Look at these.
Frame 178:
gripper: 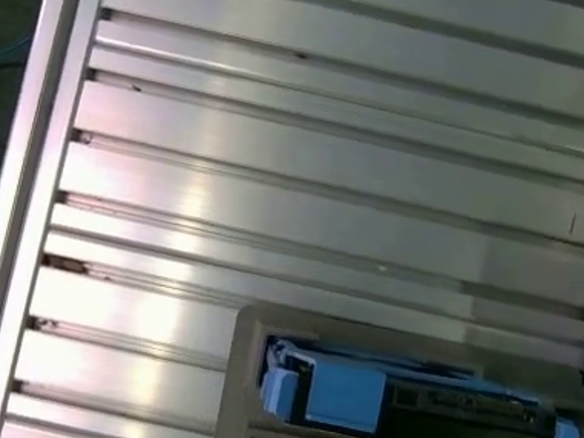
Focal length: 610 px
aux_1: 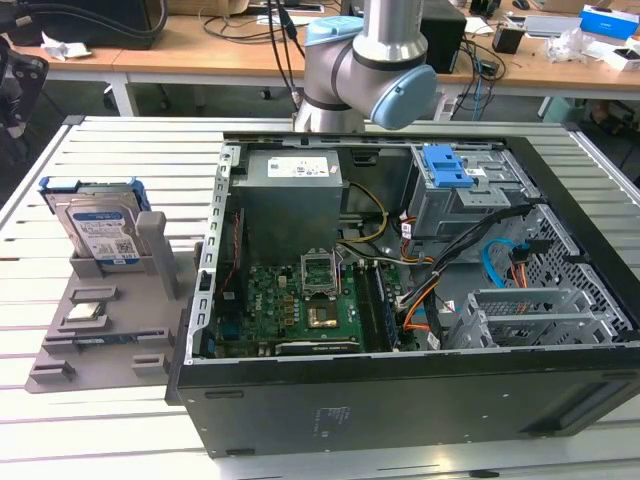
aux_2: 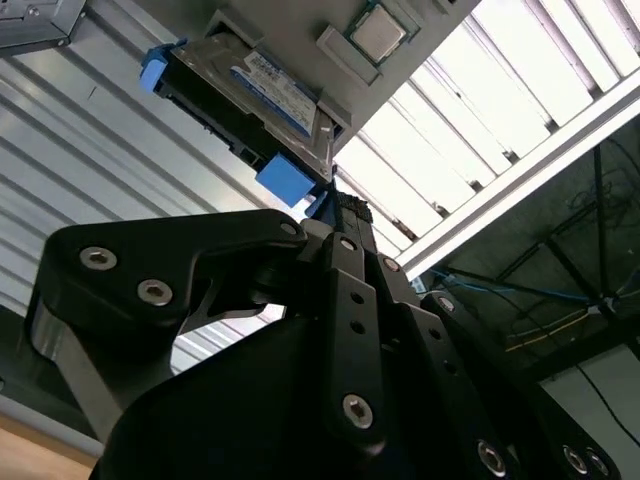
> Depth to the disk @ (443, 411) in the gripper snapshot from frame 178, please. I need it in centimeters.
22.0 centimeters
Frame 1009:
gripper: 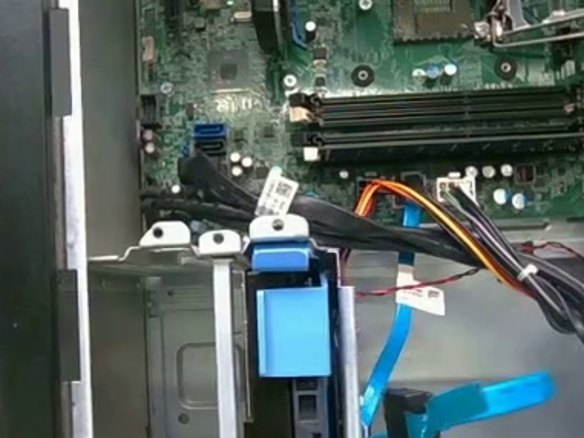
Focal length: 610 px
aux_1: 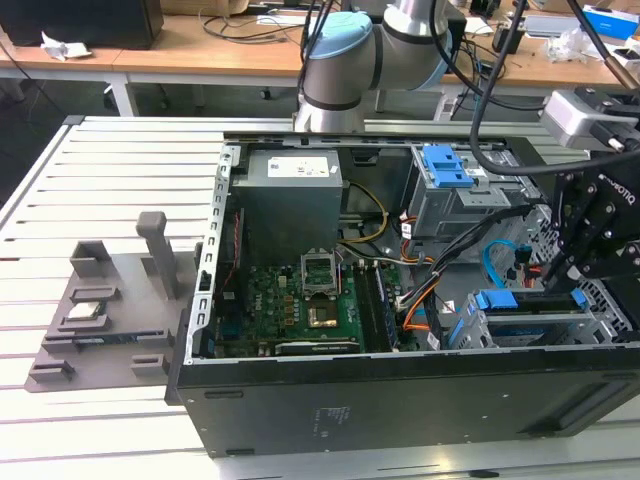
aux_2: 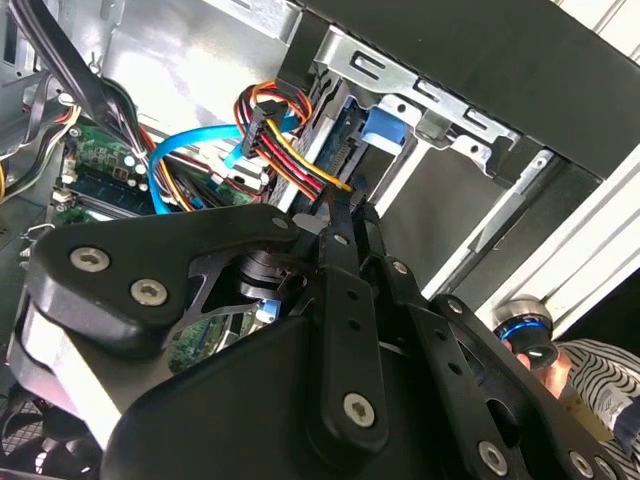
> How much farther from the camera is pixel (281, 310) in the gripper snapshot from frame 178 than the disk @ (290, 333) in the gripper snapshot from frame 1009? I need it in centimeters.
19.5 centimeters
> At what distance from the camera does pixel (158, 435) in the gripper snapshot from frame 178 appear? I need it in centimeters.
36.1 centimeters
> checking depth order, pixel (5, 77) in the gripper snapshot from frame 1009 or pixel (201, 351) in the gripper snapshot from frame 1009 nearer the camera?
pixel (5, 77) in the gripper snapshot from frame 1009
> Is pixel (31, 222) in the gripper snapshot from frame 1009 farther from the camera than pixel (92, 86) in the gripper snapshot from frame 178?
no
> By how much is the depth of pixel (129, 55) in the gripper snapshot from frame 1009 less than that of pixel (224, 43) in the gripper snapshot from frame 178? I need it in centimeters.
8.4 centimeters
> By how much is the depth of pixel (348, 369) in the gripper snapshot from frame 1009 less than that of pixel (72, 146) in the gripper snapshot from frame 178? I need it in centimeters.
19.3 centimeters
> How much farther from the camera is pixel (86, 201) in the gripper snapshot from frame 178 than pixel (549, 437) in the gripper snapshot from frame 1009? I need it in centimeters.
5.6 centimeters
